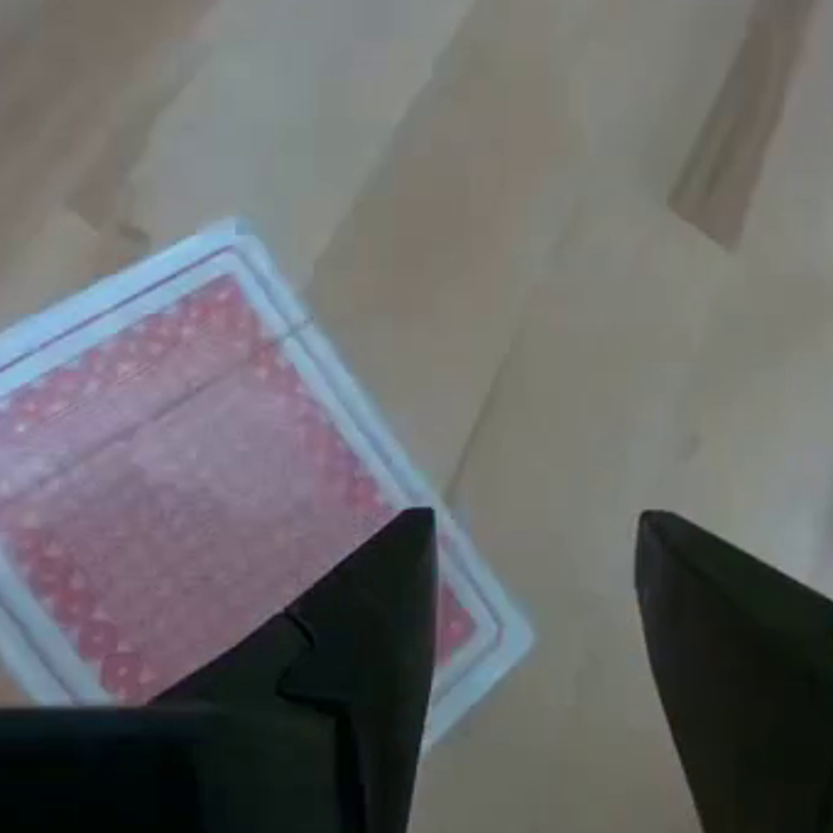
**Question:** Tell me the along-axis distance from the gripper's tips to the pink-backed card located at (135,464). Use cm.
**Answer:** Approx. 3.1 centimetres.

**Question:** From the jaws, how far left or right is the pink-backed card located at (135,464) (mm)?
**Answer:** Looks like 70 millimetres to the left.

